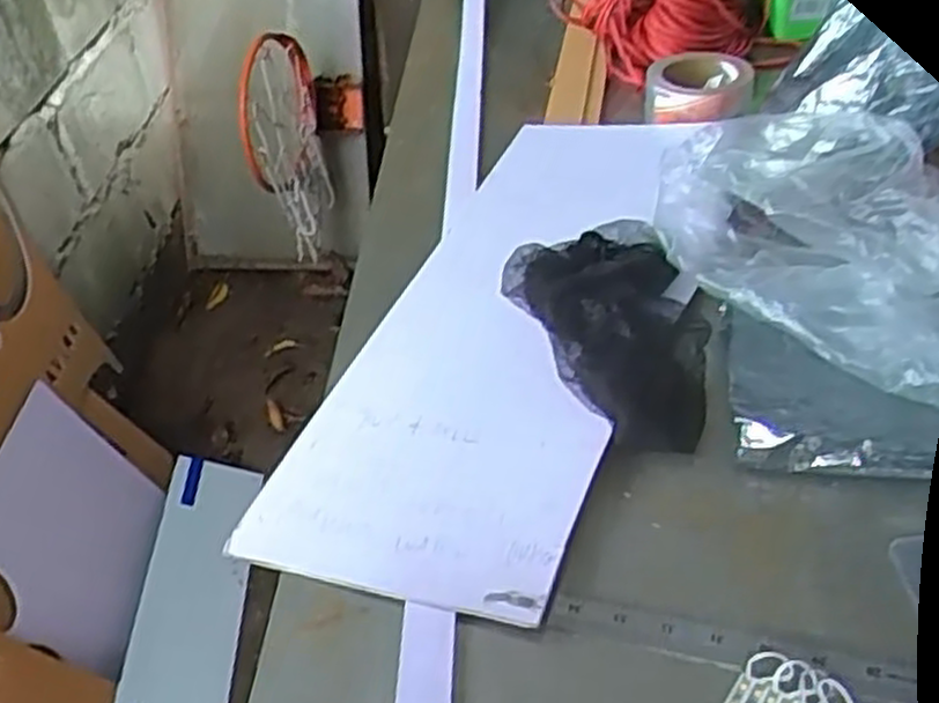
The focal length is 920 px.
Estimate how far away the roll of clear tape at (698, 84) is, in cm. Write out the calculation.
Endpoints: (644, 89), (753, 84)
Actual span ≈ 10.9 cm
Span in pixels = sqrt((753 - 644)^2 + (89 - 84)^2) = 109 px
Depth = focal length * actual span / span in pixels = 920 * 10.9 / 109 = 92.0 cm
